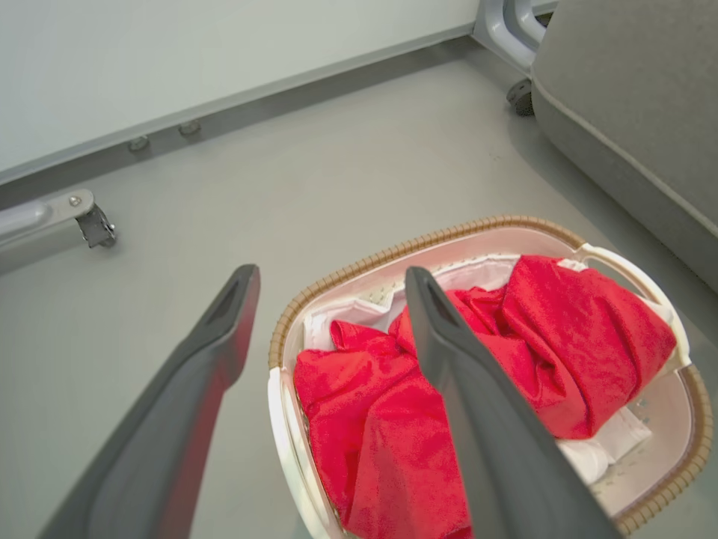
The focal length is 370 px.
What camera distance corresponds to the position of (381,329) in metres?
0.371

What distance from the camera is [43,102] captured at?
0.463 meters

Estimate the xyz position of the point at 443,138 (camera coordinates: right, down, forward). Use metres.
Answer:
(0.147, -0.228, 0.656)

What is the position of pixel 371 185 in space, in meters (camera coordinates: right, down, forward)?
(0.019, -0.137, 0.597)

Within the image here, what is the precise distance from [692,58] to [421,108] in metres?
0.406

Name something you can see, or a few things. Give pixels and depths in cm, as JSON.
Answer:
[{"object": "basket", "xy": [699, 441], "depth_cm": 24.7}, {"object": "clothing", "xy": [382, 419], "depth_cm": 26.8}]

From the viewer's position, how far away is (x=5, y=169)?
497 millimetres

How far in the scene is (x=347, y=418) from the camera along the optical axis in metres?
0.285

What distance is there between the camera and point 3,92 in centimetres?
42.9

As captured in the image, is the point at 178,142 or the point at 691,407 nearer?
the point at 691,407

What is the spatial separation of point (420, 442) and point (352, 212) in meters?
0.380

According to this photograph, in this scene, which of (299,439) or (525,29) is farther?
(525,29)

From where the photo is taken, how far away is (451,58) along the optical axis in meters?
0.789

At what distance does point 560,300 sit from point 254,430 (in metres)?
0.336

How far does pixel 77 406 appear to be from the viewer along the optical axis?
399 mm

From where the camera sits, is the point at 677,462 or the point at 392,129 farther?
the point at 392,129

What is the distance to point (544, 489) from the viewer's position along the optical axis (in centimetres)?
5.7

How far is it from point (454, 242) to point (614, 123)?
0.878 ft
